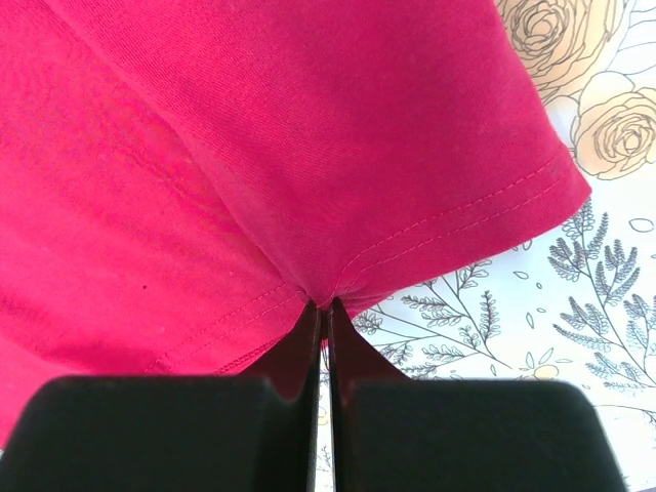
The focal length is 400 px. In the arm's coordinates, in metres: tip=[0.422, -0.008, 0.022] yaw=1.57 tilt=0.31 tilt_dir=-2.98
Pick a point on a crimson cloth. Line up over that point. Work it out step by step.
Crimson cloth: at (217, 163)
Spot straight below the gripper: (325, 292)
Offset right in the image ≈ -0.032 m
Offset up in the image ≈ 0.054 m
Image right, in the arm's axes = (cos(yaw), sin(yaw)) = (cos(1.57), sin(1.57)) = (0.001, 1.000)
Image up, in the arm's axes = (-sin(yaw), cos(yaw)) = (-1.000, 0.001)
Move = offset right × image right + offset up × image up = -0.032 × (0.001, 1.000) + 0.054 × (-1.000, 0.001) = (-0.054, -0.032) m
Goal = tip + move = (0.422, -0.008) + (-0.054, -0.032) = (0.368, -0.040) m
Length of the move = √((-0.054)² + (-0.032)²) = 0.063 m
Lined up before moving (within 0.02 m)? 0.063 ≥ 0.02, so no
